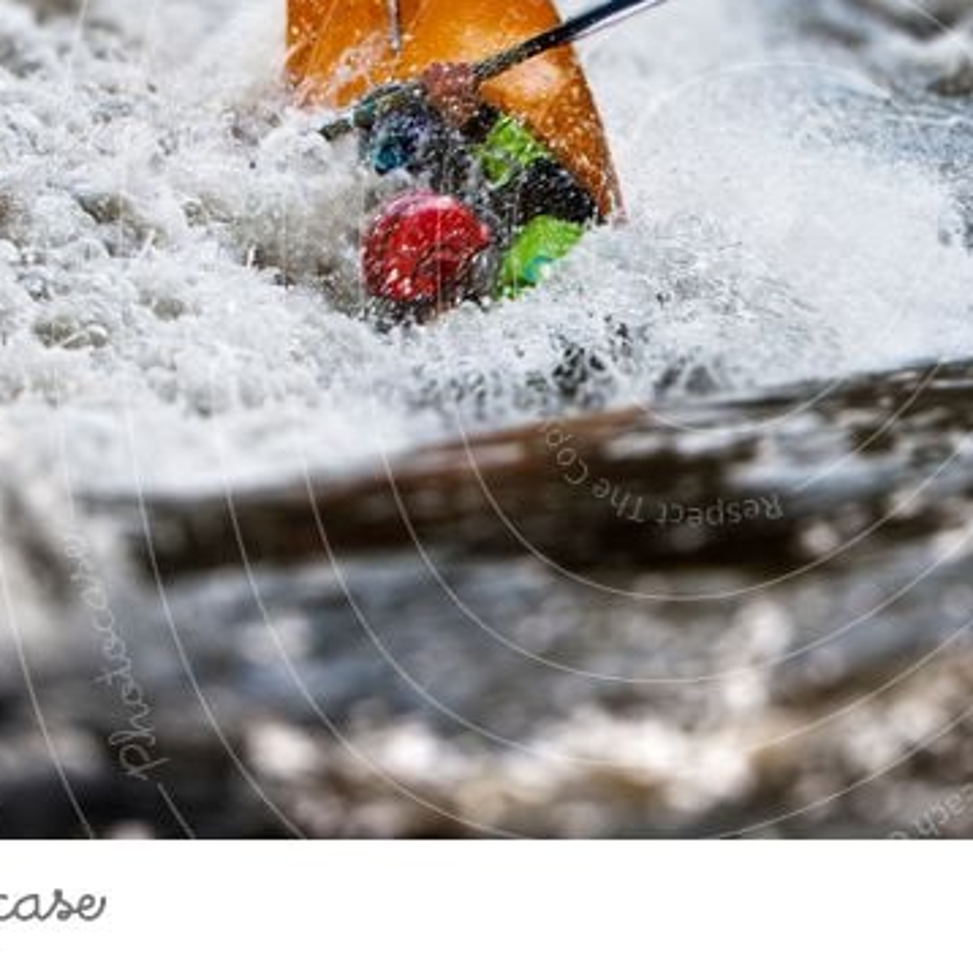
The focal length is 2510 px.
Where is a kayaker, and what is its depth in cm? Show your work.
Position in the image: (466, 199)
Edges: (452, 63), (471, 300)
Span in pixels = sqrt((471 - 452)**2 + (300 - 63)**2) = 238 px
Physical span ~ 44.8 cm
Depth = focal length * physical span / span in pixels = 2510 * 44.8 / 238 = 472.5 cm
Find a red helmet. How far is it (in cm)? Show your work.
Position in the image: (422, 248)
Edges: (365, 284), (476, 218)
Span in pixels = sqrt((476 - 365)**2 + (284 - 218)**2) = 129 px
Physical span ~ 23.1 cm
Depth = focal length * physical span / span in pixels = 2510 * 23.1 / 129 = 449.5 cm
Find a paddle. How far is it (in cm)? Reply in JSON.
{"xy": [574, 28], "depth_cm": 481.2}
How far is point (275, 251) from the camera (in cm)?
463.8
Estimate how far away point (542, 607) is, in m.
3.795
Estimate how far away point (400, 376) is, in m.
4.292
